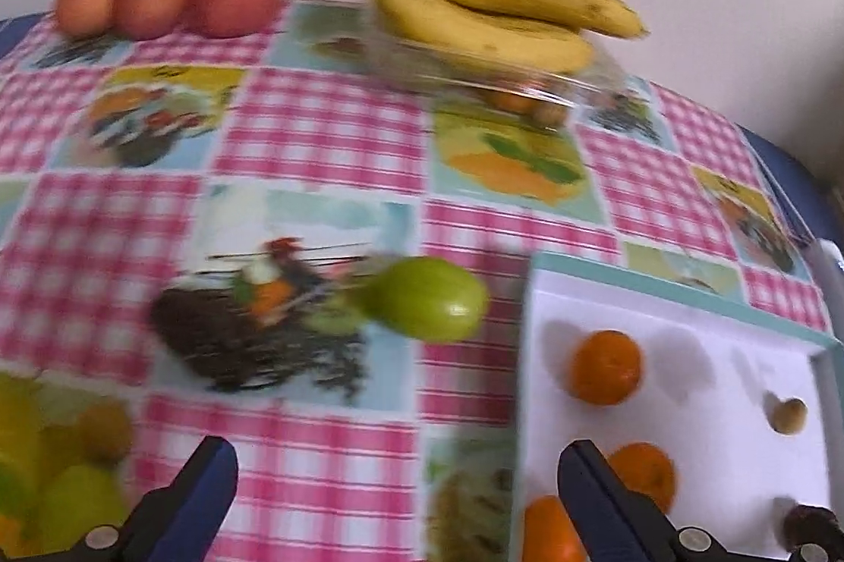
the green fruit near 425,297 width across: 0.05m
measured distance the tangerine near 552,554 to the green fruit near 425,297: 0.11m
the tangerine near 552,554 depth (from camera): 0.15m
depth at the green fruit near 425,297: 0.19m
